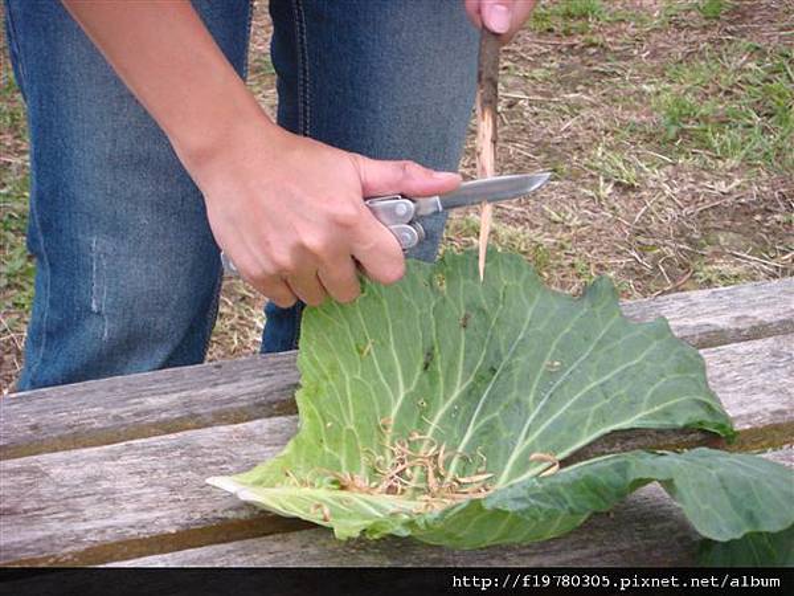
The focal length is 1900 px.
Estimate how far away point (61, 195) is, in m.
1.18
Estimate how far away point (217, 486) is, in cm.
101.2
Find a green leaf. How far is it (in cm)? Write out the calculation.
Pixel: (496, 416)
Edge pixels: (211, 480), (790, 476)
Apparent span = √((790 - 211)² + (480 - 476)²) = 579 px
Physical span ≈ 32.0 cm
Depth = focal length × physical span / apparent span = 1900 × 32.0 / 579 = 105.0 cm
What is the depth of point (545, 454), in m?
1.03
